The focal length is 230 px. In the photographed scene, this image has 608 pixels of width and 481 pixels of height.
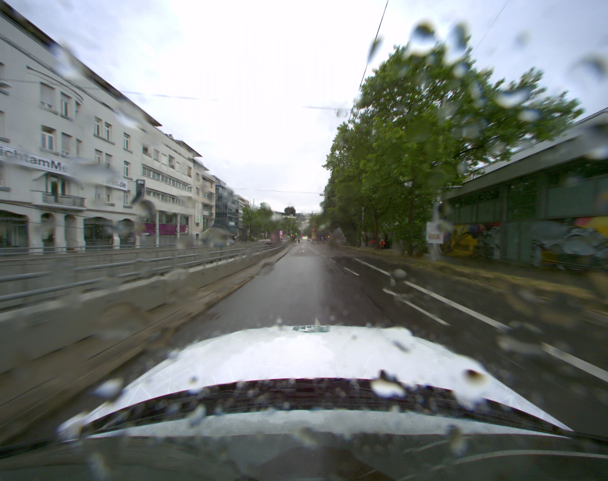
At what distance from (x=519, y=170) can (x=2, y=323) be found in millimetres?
19522

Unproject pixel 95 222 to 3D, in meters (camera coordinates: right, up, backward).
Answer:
(-22.45, 1.69, -23.99)

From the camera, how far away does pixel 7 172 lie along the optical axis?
1681cm

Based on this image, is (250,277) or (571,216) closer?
(250,277)

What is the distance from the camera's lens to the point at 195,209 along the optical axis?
47364 mm

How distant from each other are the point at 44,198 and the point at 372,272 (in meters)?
27.1

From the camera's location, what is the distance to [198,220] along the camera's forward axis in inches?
1871

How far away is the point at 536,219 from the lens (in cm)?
1214

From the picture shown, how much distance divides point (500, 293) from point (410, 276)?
11.3 ft

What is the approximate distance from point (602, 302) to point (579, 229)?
822cm

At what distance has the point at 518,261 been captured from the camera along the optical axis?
45.0 feet

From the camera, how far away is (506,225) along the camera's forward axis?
48.6 feet

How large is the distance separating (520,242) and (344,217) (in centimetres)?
2102

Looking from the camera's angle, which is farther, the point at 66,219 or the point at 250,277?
the point at 66,219

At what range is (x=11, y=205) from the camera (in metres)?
16.9

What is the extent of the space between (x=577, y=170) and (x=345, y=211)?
74.3 ft

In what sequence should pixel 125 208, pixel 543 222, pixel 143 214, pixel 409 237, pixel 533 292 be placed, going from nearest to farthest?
pixel 533 292 < pixel 543 222 < pixel 409 237 < pixel 125 208 < pixel 143 214

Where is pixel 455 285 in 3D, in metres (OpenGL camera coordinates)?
(4.92, -1.54, -7.63)

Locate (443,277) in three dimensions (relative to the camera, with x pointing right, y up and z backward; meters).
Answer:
(5.47, -1.55, -9.20)

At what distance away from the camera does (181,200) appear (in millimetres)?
42141

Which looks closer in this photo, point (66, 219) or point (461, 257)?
point (461, 257)

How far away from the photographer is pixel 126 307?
13.1 ft

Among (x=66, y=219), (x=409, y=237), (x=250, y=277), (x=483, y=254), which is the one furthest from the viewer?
(x=66, y=219)
